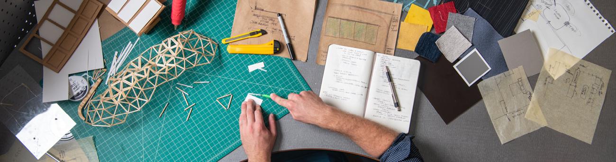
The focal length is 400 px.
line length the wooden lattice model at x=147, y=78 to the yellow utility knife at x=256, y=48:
29.3 centimetres
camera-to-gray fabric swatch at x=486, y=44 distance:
113.4 centimetres
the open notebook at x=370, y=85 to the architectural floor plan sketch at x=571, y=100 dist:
60.0 centimetres
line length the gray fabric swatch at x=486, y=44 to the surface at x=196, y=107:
82.8 centimetres
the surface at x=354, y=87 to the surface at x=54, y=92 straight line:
82.0 centimetres
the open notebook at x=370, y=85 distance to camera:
113.4 centimetres
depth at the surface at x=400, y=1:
116.2 centimetres
